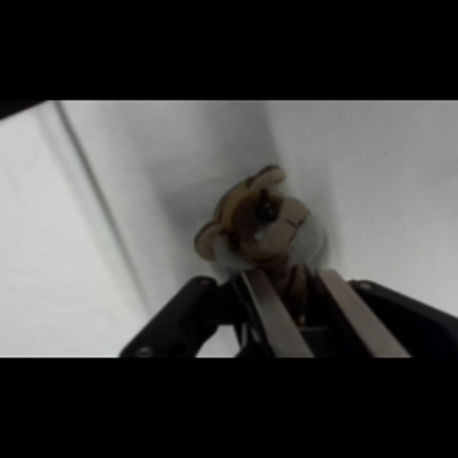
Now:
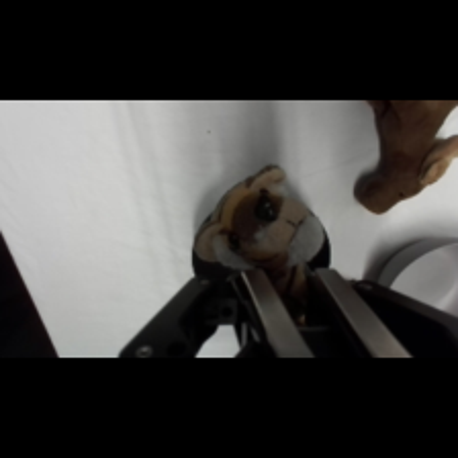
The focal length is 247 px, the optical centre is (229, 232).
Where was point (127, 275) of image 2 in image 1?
out of view
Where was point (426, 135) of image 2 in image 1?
out of view
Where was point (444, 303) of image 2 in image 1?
out of view
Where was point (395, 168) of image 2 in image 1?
out of view
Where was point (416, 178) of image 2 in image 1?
out of view
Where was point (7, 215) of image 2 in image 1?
out of view
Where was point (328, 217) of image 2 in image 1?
out of view
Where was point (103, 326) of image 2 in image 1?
out of view
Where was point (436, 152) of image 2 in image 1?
out of view
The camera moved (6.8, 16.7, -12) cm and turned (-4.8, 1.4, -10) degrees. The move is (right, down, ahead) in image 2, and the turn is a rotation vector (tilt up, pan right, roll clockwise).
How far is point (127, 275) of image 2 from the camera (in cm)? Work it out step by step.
Same point in image 1: out of view, so can't triangulate
Depth by eye ≈ 39.9 cm
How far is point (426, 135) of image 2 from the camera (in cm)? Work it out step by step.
Same point in image 1: out of view, so can't triangulate
Depth by eye ≈ 27.0 cm
